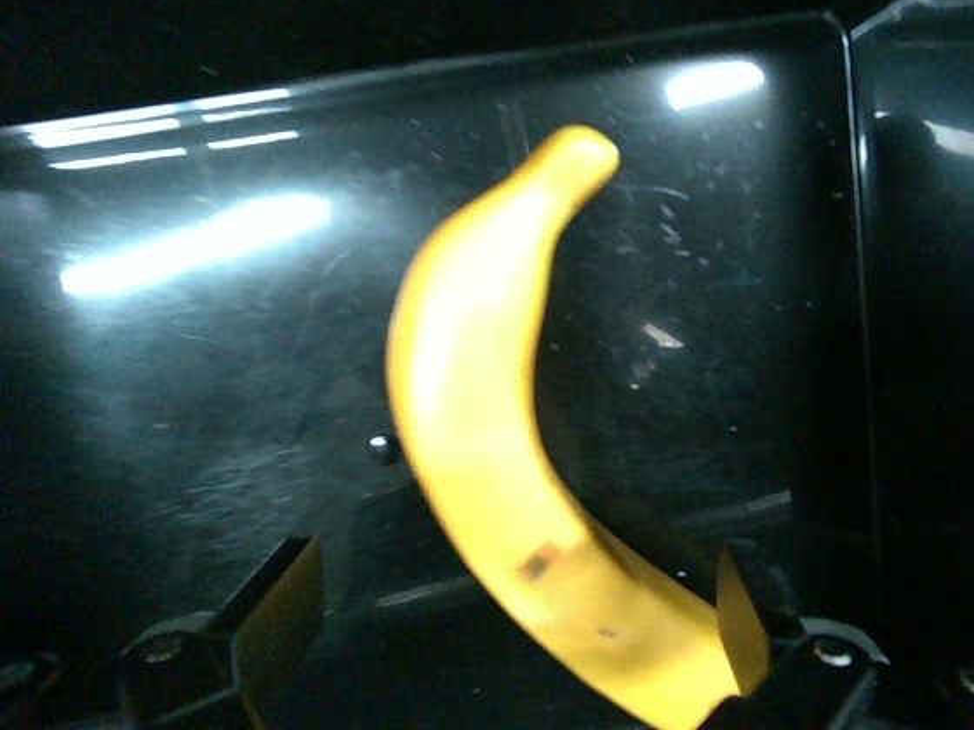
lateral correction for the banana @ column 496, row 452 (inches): 0.2 to the left
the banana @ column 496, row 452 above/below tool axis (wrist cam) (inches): 1.2 up
